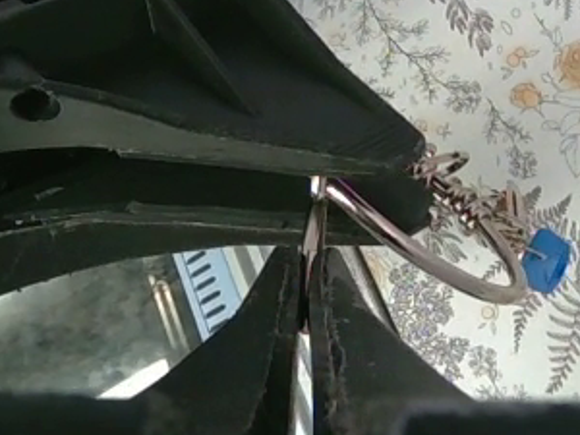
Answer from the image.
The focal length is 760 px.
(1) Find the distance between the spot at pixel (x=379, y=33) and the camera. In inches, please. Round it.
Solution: 21 in
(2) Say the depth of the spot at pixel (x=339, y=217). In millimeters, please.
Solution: 165 mm
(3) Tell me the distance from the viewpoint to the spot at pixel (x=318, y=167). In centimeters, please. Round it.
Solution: 16 cm
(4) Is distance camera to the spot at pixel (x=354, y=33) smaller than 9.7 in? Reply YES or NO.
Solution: NO
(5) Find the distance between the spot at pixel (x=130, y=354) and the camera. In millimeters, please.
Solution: 576 mm
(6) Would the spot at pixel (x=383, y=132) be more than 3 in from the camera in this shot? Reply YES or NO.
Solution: YES
